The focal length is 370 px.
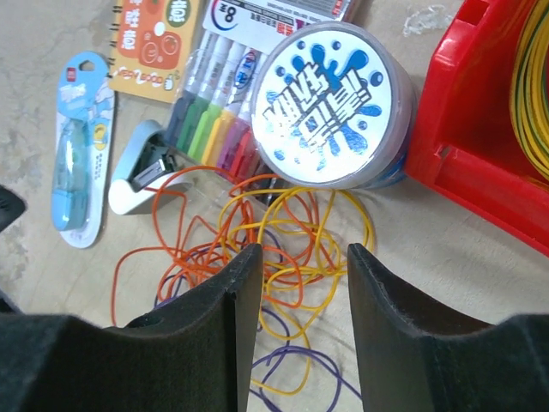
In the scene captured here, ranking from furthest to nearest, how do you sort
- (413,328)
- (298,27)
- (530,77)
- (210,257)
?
1. (210,257)
2. (298,27)
3. (530,77)
4. (413,328)

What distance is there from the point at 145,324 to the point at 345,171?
9.1cm

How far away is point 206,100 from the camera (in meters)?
0.251

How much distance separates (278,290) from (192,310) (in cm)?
16.0

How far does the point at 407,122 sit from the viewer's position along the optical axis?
0.456 ft

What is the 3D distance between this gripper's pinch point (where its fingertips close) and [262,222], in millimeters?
88

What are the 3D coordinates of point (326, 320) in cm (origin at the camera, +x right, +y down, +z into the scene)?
(3.2, 6.9, 22.3)

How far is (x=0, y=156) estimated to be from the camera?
0.420m

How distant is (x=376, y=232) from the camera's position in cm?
20.4

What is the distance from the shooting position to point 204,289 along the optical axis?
9.7 centimetres

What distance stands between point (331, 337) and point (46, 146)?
1.058ft

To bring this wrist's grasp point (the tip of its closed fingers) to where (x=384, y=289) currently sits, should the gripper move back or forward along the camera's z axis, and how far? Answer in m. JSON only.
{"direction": "back", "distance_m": 0.056}

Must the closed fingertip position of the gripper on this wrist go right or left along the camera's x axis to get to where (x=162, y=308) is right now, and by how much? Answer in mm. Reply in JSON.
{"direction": "left", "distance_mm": 37}

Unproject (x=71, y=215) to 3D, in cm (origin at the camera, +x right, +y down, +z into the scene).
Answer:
(-17.0, 0.8, 32.9)

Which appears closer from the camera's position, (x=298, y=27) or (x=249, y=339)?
(x=249, y=339)

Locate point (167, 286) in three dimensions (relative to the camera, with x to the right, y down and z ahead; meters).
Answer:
(-0.081, 0.061, 0.292)

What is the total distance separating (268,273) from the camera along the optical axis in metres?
0.240

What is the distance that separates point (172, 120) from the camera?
10.33 inches

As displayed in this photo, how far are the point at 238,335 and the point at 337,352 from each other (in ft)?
0.472

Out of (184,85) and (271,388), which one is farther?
(184,85)

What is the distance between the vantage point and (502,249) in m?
0.170

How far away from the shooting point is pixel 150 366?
0.167 ft

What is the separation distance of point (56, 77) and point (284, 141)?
304 millimetres

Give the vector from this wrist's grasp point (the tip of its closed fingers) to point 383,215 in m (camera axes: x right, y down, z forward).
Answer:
(0.048, -0.012, 0.052)

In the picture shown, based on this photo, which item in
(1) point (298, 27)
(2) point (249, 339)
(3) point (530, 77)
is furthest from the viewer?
(1) point (298, 27)

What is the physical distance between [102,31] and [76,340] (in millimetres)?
348
